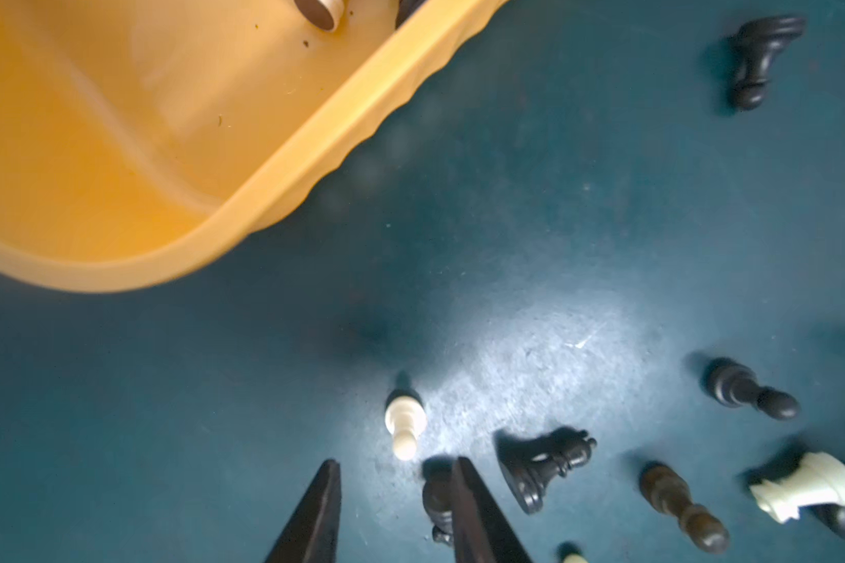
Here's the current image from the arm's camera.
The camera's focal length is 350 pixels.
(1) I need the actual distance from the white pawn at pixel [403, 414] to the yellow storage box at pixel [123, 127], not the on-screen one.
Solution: 14.2 cm
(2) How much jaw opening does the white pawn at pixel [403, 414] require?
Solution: 1.5 cm
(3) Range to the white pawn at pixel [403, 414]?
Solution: 13.2 cm
